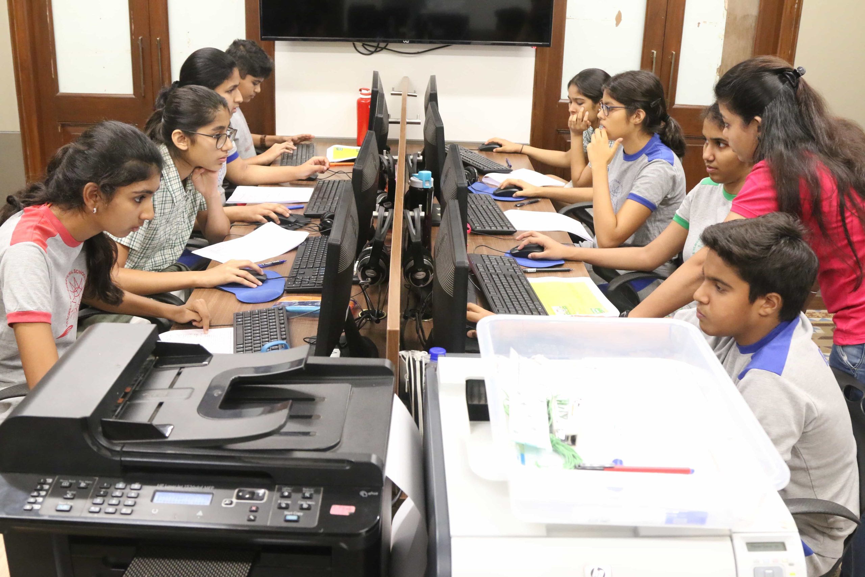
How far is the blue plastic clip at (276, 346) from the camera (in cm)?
171.6
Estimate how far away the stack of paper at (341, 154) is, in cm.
365.4
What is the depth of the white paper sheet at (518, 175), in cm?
332.8
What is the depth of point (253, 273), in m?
2.162
